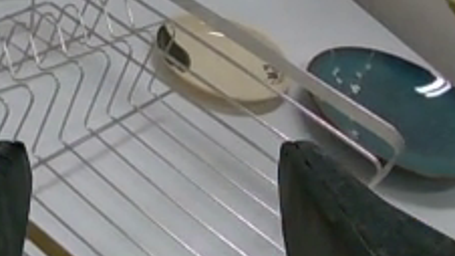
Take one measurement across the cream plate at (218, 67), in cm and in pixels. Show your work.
Actual span ≈ 13.8 cm
Edge pixels: (159, 31), (266, 99)
Span in pixels = √((266 − 159)² + (99 − 31)²) = 127 px
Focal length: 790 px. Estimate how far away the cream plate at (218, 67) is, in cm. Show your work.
Depth = focal length × actual span ÷ span in pixels = 790 × 13.8 ÷ 127 = 85.8 cm
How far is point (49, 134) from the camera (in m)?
0.686
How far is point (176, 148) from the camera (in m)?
0.722
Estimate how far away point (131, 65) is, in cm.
81.2
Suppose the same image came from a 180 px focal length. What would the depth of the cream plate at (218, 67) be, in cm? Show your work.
Depth = focal length × actual span ÷ span in pixels = 180 × 13.8 ÷ 127 = 19.6 cm
